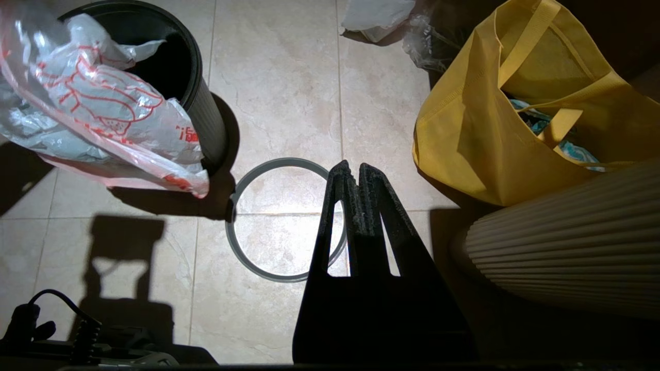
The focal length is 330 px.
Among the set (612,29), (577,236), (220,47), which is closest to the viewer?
(577,236)

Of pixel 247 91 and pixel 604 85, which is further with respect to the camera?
pixel 247 91

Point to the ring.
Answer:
(285,161)

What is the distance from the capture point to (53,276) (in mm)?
653

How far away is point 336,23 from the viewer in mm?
817

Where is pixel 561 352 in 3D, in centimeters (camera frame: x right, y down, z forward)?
(44.7, 31.9, 63.6)

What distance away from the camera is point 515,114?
15.69 inches

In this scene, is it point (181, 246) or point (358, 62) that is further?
point (358, 62)

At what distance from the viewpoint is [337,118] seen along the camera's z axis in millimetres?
752

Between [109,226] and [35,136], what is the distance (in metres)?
0.327

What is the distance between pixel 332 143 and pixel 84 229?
543 mm

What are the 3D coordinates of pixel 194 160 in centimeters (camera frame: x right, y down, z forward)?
(-19.2, -3.8, 47.2)

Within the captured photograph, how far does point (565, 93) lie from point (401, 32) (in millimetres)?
444

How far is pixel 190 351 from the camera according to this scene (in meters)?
0.621

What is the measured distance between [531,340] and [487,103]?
47.7 cm

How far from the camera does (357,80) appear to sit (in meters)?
0.778

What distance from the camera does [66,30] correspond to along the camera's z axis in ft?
1.286

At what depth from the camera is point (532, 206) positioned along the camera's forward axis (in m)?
0.448
